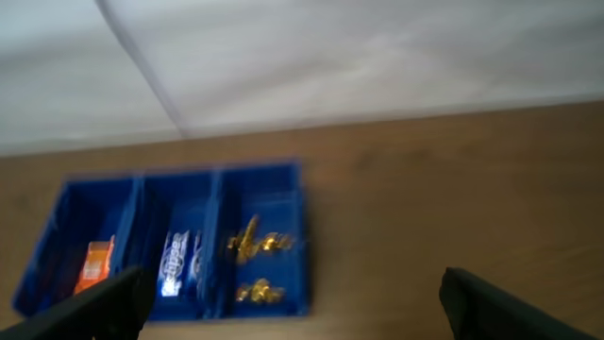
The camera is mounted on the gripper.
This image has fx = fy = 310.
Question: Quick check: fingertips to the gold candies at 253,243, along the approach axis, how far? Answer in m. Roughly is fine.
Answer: 0.23 metres.

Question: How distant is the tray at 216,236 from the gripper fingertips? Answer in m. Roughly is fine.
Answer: 0.24 metres.

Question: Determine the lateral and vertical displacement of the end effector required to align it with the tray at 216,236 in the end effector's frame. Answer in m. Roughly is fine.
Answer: 0.09 metres left; 0.14 metres down.

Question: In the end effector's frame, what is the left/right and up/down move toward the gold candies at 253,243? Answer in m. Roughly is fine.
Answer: 0.06 metres left; 0.19 metres down.

